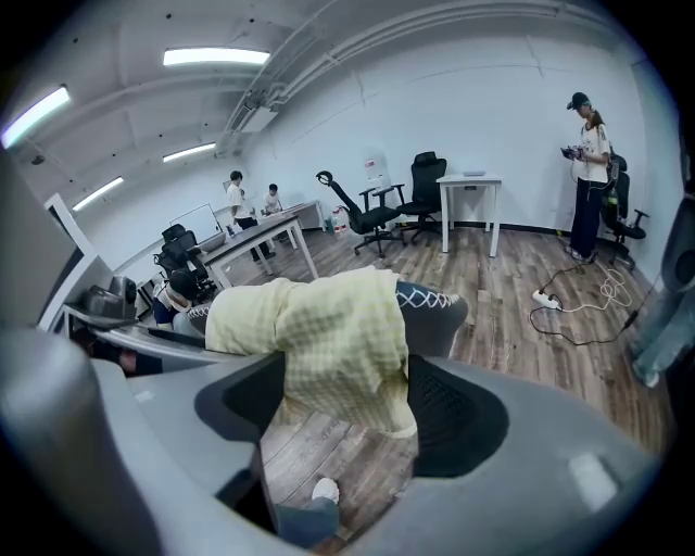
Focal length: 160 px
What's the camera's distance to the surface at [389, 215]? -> 5.7 feet
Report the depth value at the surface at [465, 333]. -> 2.6 feet
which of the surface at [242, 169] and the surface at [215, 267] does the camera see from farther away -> The surface at [242, 169]
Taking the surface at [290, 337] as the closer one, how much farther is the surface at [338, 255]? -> 6.9 feet
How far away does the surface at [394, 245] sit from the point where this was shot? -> 6.6 feet
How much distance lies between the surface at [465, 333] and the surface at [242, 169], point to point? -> 20.2 feet
